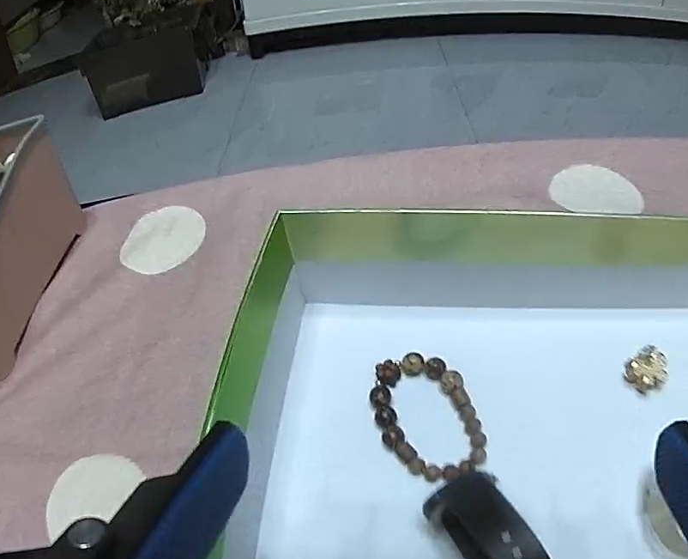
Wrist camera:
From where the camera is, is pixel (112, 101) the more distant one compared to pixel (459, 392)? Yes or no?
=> yes
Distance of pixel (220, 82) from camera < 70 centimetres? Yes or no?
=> no
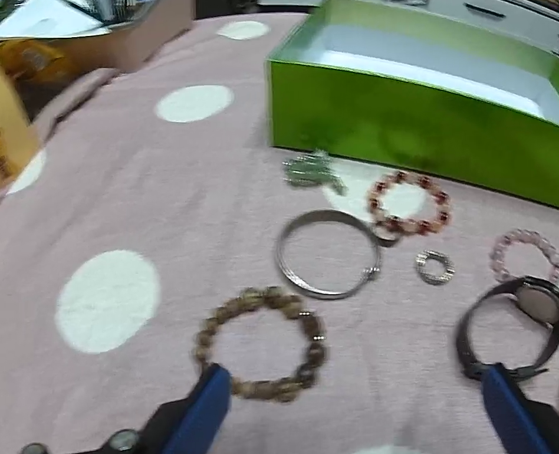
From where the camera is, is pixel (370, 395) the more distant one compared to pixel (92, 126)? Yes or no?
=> no
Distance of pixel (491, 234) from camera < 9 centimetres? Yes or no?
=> no
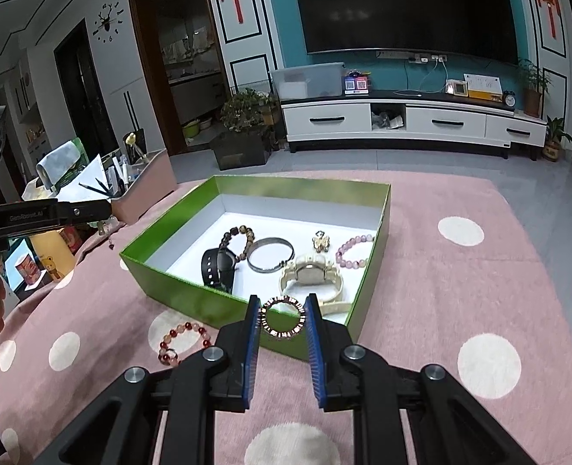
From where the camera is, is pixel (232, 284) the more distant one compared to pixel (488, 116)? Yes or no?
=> no
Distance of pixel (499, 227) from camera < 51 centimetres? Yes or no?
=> yes
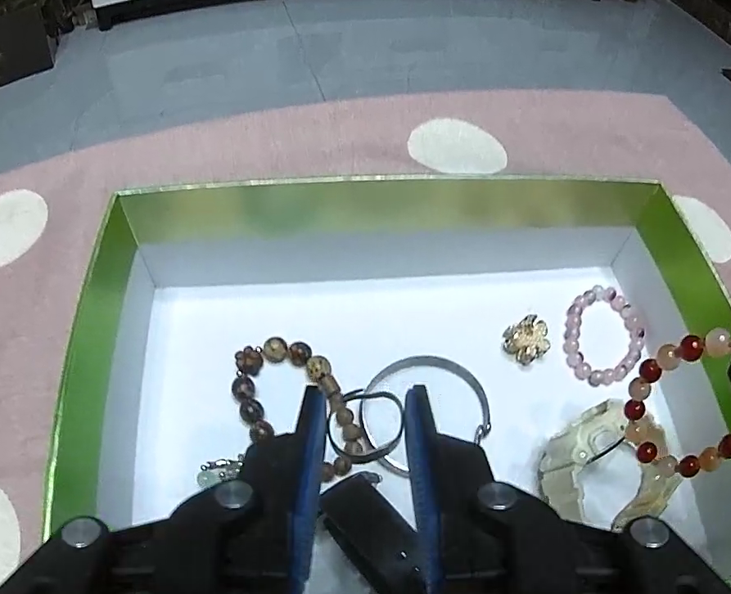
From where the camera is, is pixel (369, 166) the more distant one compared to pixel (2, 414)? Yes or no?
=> yes
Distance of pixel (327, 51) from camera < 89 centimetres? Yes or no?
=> no
